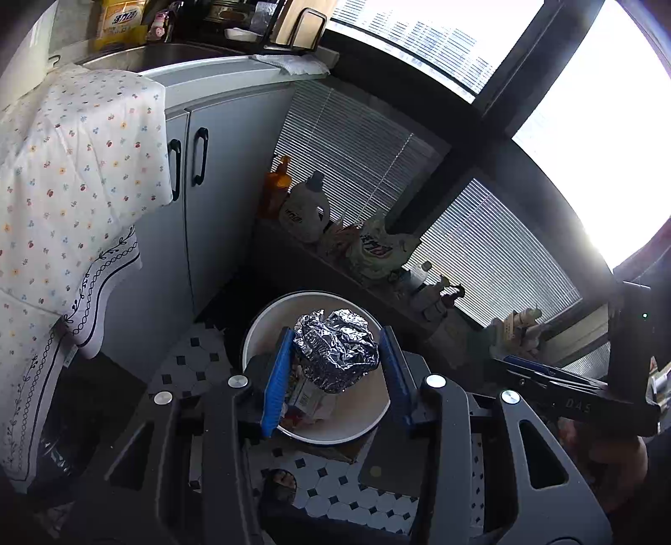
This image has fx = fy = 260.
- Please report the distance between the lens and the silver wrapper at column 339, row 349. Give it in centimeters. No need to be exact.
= 12
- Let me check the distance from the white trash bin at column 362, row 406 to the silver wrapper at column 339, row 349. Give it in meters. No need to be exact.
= 0.35
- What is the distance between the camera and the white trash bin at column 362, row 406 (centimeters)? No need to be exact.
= 40
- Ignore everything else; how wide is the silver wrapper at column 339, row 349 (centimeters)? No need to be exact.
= 4
